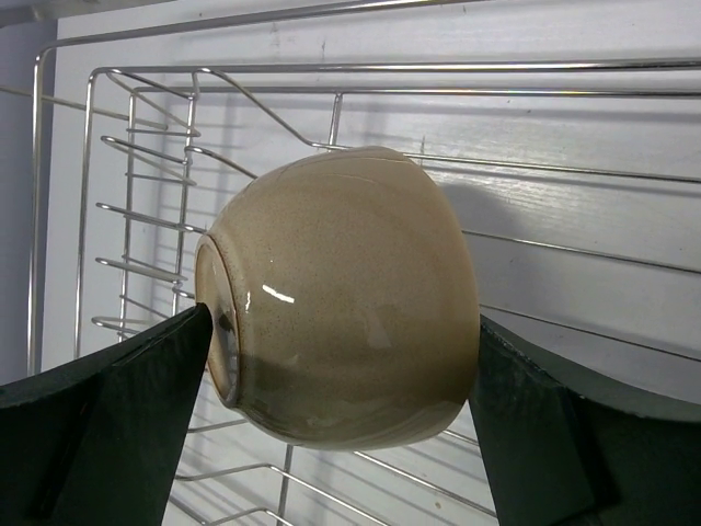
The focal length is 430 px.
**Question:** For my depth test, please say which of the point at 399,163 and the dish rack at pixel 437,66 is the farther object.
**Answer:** The dish rack at pixel 437,66

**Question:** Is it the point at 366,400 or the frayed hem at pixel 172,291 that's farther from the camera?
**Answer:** I can't answer that: there isn't a frayed hem in the photo.

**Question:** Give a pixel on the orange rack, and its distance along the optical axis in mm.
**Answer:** I can't spot any orange rack.

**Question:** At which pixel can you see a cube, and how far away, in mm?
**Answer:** This image doesn't seem to have a cube in it.

